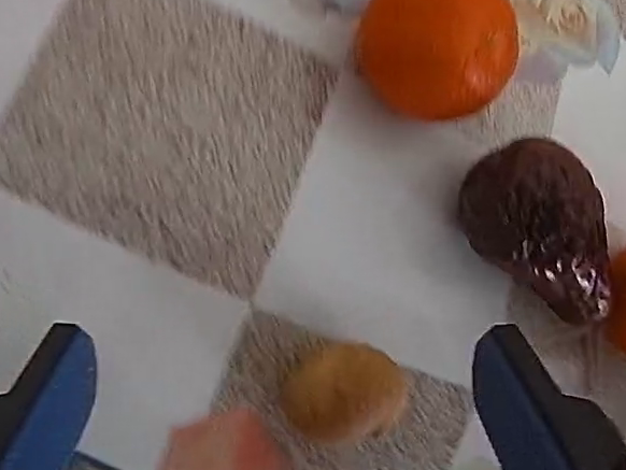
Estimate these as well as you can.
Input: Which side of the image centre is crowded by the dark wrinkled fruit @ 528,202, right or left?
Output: right
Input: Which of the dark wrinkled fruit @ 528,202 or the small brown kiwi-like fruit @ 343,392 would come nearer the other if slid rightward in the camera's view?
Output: the small brown kiwi-like fruit
